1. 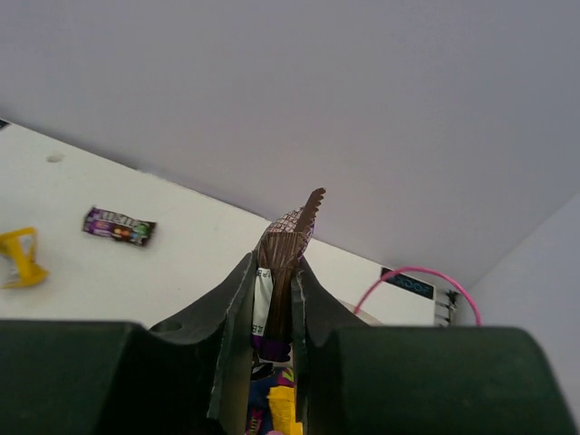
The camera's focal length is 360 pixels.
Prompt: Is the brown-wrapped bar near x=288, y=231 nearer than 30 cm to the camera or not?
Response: yes

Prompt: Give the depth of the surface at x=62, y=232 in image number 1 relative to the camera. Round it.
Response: approx. 63 cm

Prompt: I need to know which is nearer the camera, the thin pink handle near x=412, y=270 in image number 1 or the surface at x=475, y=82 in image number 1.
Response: the surface at x=475, y=82 in image number 1

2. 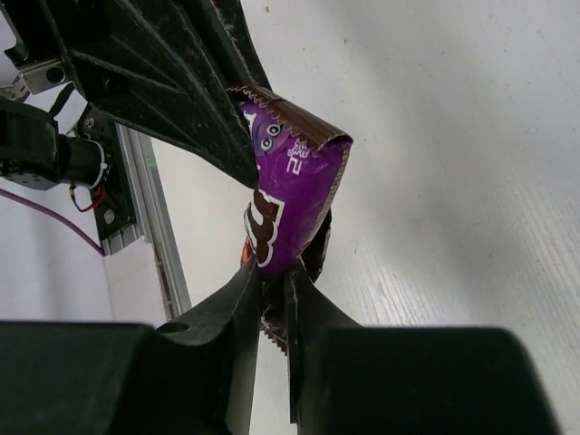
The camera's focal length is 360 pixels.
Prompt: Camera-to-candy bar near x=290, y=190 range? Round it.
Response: approx. 10 cm

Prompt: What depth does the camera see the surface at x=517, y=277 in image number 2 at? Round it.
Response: approx. 24 cm

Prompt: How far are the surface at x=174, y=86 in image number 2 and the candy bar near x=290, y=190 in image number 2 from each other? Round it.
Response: approx. 5 cm

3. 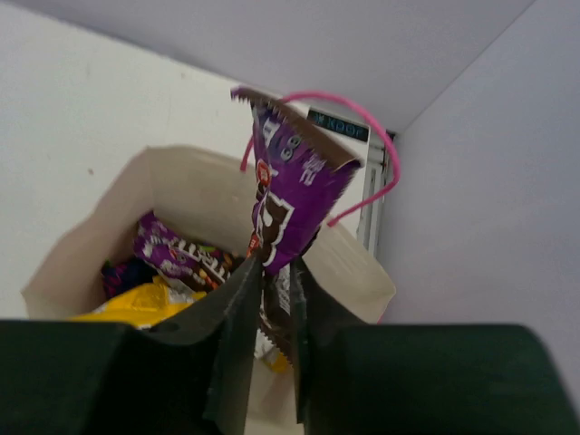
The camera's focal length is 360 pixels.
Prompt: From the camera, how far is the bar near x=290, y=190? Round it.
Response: approx. 11 cm

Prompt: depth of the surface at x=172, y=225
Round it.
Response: approx. 34 cm

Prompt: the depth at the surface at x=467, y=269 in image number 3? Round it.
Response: approx. 38 cm

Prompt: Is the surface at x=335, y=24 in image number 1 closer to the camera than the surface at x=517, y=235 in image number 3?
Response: no

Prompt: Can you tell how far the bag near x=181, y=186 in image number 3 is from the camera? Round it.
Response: approx. 28 cm

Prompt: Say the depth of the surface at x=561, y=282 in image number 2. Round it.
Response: approx. 22 cm

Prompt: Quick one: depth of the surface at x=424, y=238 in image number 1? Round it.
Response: approx. 64 cm

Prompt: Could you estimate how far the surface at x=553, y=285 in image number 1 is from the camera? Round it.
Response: approx. 47 cm

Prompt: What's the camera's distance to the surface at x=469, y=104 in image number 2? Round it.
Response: approx. 26 cm

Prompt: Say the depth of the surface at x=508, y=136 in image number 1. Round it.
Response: approx. 47 cm

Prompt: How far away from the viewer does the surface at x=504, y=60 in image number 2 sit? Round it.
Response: approx. 25 cm

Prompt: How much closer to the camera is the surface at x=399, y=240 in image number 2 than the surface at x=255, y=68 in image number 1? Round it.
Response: 25 cm

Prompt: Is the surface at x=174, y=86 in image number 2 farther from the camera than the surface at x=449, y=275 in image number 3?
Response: no

